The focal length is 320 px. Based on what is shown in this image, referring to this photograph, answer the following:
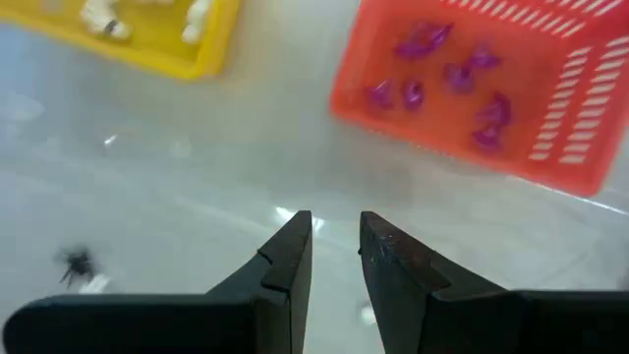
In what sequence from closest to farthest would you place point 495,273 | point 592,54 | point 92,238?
point 592,54, point 495,273, point 92,238

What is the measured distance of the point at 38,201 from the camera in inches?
9.95

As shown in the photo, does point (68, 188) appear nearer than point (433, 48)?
No

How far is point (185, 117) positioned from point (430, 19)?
0.623 ft

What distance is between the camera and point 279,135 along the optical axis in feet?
0.772

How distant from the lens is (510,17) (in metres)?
0.207

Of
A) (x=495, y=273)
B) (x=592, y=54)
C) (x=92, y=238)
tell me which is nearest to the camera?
(x=592, y=54)

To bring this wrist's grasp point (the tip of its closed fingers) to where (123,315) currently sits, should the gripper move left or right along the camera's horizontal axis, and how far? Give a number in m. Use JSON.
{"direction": "left", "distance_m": 0.031}

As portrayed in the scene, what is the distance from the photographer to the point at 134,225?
248 mm

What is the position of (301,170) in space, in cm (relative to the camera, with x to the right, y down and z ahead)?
(-0.8, -0.4, 23.6)

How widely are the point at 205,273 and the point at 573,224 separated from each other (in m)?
0.272

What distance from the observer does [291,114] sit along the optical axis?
0.767 ft

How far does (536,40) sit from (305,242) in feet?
0.752

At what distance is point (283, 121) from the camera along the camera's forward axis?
0.769 ft

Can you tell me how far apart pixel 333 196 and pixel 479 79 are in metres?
0.130

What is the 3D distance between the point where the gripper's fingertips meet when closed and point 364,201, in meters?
0.128

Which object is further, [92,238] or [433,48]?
[92,238]

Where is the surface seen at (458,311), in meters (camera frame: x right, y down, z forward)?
(0.024, 0.022, 0.051)

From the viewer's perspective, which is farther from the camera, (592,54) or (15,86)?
(15,86)

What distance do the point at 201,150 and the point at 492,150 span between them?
0.689ft

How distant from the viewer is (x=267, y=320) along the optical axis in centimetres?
3.9

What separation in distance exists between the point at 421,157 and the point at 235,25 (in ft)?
0.545

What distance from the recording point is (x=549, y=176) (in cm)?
18.1

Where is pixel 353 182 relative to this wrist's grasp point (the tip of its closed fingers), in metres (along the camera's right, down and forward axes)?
(0.019, -0.014, 0.124)

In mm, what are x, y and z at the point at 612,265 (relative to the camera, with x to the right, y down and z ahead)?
(213, 63, 224)

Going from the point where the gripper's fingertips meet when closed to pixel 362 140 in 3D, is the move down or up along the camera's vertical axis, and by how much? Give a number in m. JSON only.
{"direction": "up", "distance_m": 0.044}

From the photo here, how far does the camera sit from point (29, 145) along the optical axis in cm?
25.0
